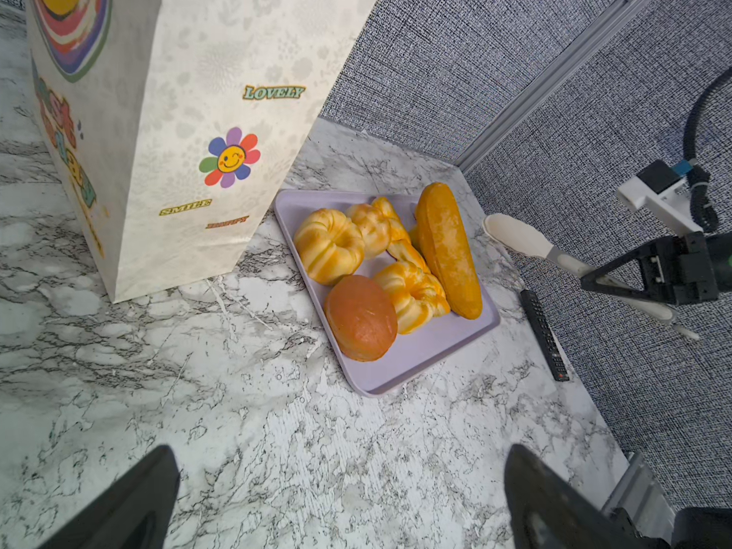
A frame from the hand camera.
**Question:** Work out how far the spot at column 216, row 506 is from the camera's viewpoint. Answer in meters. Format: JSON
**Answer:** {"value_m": 0.232}

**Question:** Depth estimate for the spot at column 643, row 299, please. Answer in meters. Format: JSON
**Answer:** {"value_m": 0.390}

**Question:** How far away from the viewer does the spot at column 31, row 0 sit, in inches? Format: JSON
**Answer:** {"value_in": 7.1}

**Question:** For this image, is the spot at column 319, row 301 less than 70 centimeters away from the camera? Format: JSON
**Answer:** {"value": true}

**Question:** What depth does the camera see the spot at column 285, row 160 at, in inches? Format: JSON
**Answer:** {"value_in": 8.8}

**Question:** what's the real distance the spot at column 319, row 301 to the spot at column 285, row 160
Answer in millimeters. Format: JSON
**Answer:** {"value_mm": 188}

